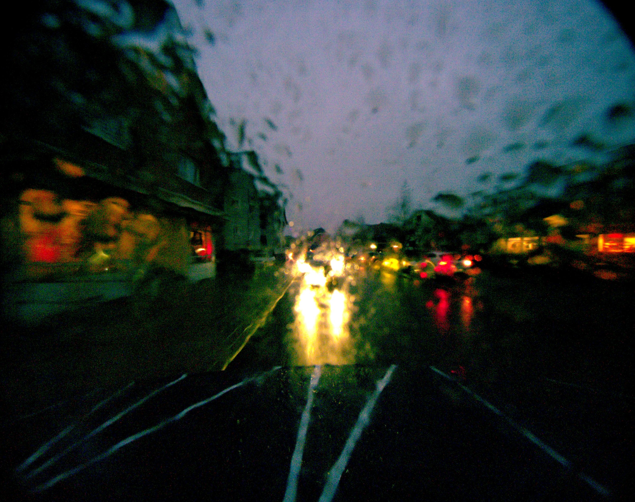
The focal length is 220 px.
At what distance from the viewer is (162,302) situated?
715cm

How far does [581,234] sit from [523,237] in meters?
5.60

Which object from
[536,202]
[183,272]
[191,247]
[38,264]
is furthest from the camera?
[536,202]

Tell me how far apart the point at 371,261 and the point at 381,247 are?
17.0 m

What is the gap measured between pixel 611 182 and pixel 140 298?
34.0 metres

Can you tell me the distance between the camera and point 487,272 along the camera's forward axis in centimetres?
1525

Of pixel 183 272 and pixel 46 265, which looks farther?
pixel 183 272

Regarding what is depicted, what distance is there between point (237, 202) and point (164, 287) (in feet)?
42.8

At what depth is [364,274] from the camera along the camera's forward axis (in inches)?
631

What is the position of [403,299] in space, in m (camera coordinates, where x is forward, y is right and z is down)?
(7.58, 2.89, 1.56)

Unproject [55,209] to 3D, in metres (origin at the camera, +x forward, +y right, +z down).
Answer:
(5.25, -6.20, -1.02)

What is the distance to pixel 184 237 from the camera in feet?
32.3

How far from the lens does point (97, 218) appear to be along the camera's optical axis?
636cm

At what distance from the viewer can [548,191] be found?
25.1 metres

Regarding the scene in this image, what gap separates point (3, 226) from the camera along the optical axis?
14.4 feet

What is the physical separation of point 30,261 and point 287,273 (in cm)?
1274

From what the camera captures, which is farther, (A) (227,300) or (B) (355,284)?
(B) (355,284)

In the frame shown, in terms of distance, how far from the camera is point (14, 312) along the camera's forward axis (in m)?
4.52

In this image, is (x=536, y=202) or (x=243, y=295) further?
(x=536, y=202)

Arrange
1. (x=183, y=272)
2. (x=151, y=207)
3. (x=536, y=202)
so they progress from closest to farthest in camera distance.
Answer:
(x=151, y=207) → (x=183, y=272) → (x=536, y=202)

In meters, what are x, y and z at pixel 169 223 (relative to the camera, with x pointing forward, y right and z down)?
(9.71, -6.48, -1.31)

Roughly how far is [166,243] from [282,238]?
25.8 m

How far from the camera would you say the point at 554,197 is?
23.3 metres
